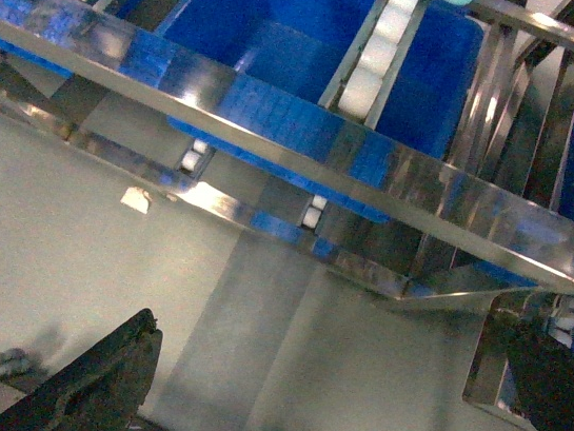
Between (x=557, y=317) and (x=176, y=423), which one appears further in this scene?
(x=176, y=423)

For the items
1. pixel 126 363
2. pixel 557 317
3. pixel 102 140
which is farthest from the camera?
pixel 102 140

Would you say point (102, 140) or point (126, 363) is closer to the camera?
point (126, 363)

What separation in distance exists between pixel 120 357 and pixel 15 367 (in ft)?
2.75

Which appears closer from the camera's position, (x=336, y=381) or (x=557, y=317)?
(x=557, y=317)

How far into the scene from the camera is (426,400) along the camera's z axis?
83.8 centimetres

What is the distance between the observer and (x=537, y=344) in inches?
3.44

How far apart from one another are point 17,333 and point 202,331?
352 millimetres

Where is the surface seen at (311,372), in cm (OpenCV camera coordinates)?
(4.9, 31.6, 84.1)

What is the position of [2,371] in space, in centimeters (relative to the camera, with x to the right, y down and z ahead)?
(-48.8, 26.9, 72.9)

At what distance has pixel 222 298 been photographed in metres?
0.87

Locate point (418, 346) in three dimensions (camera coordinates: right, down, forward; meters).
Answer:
(0.273, 0.271, 0.863)

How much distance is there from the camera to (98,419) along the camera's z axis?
0.249 ft

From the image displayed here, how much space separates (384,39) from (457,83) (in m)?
0.52

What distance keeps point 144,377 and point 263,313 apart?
2.605 feet

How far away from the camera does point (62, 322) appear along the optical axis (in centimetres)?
83.4

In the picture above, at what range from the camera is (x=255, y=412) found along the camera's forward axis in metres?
0.81

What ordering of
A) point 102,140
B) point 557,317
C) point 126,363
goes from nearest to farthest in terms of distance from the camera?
point 126,363 < point 557,317 < point 102,140

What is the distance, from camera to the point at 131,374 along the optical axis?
0.09 meters

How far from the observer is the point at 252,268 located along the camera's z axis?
2.923 feet

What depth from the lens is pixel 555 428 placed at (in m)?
0.08

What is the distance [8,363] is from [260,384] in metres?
0.45
